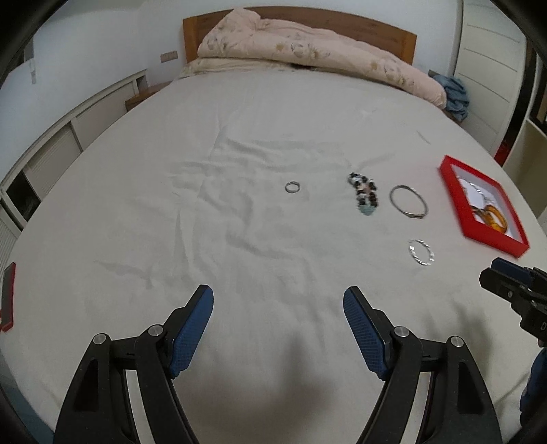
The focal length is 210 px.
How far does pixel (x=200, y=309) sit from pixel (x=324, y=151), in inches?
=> Approximately 13.0 in
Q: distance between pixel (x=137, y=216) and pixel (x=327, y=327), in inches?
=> Approximately 10.7 in
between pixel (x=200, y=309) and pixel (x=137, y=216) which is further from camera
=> Pixel (x=137, y=216)
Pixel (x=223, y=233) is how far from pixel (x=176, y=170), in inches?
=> Approximately 6.6 in
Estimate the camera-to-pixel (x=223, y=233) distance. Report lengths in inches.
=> Approximately 9.1 in
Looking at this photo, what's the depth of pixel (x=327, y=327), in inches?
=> Approximately 6.6 in
